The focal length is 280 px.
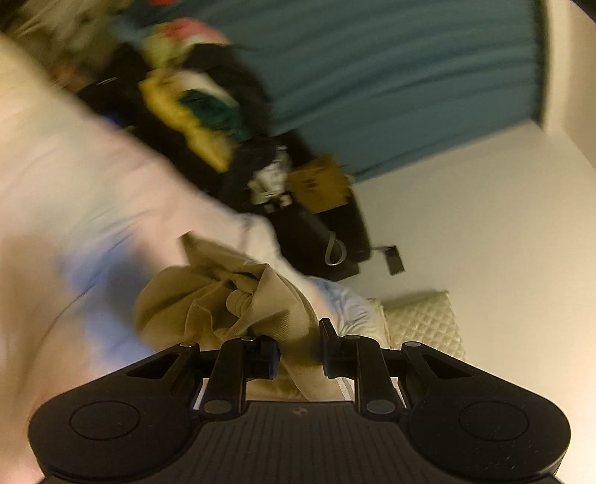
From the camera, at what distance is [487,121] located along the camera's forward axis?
1423mm

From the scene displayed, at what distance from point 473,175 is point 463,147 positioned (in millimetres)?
247

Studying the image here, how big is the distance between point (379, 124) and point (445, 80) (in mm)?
505

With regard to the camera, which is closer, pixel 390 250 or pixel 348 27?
pixel 348 27

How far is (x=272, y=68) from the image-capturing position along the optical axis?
1.123 m

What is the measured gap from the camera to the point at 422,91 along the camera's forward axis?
1.272m

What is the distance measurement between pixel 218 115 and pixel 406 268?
123.3 centimetres

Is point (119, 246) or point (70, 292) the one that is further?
point (119, 246)

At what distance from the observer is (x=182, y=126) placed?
2.692ft

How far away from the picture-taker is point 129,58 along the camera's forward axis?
639mm

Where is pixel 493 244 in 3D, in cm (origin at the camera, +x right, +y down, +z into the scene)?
(108.3, -8.6, 130.5)

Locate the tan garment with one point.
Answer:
[238,298]

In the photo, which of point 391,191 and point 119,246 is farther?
point 391,191

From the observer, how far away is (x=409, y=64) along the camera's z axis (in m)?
1.129

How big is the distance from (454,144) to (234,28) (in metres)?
1.545

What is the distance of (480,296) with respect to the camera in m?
1.261

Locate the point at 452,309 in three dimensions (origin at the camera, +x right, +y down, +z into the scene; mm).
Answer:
(778, 257, 1271)

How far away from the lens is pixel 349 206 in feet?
5.321
